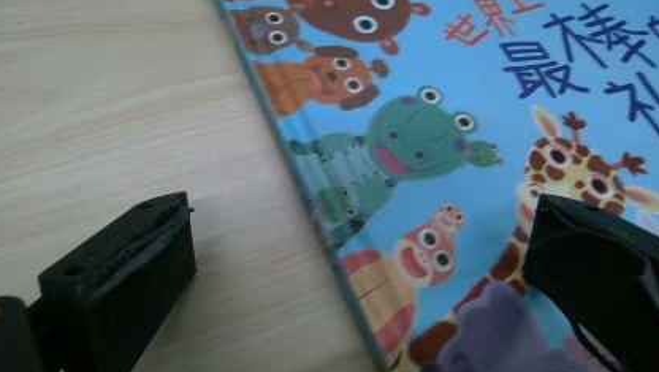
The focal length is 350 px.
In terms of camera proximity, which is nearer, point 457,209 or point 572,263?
point 572,263

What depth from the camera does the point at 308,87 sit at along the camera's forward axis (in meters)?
0.126

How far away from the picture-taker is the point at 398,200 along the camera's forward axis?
0.365ft

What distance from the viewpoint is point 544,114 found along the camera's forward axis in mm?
132

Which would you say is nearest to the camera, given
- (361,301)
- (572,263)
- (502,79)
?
(572,263)

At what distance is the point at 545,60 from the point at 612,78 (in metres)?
0.028

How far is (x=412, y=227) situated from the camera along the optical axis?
10.8cm

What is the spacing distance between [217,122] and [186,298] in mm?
58

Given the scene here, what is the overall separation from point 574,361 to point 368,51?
0.118m

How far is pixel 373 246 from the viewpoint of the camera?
10.4 centimetres

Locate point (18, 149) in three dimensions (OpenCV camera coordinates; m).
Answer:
(-0.098, -0.011, 0.107)

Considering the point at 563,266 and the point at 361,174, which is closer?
the point at 563,266

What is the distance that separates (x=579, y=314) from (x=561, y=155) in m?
0.072

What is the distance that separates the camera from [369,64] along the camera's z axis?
0.133 m

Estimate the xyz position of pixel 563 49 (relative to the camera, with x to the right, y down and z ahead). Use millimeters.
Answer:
(101, -59, 147)

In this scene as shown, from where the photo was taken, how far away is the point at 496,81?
136 millimetres

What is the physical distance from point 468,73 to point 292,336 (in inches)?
4.57

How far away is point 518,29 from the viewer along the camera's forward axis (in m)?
0.150

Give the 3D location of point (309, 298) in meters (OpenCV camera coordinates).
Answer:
(-0.006, 0.032, 0.098)

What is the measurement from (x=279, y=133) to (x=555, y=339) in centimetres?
9.8

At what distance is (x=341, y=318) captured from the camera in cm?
9.6

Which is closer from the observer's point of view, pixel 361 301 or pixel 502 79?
pixel 361 301

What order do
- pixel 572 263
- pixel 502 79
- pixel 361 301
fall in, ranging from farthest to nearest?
1. pixel 502 79
2. pixel 361 301
3. pixel 572 263
